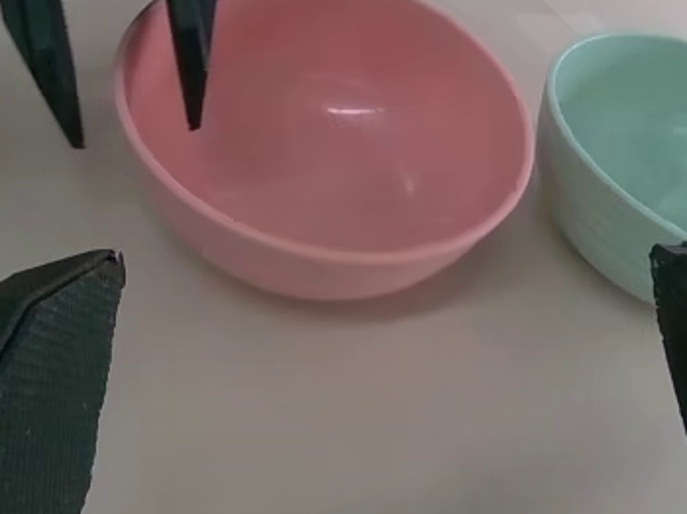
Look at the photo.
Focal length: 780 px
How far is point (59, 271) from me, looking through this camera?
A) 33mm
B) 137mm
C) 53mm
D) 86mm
D) 86mm
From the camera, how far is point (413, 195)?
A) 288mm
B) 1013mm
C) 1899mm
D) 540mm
A) 288mm
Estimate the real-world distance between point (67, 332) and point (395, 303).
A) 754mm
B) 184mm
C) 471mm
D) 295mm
B) 184mm
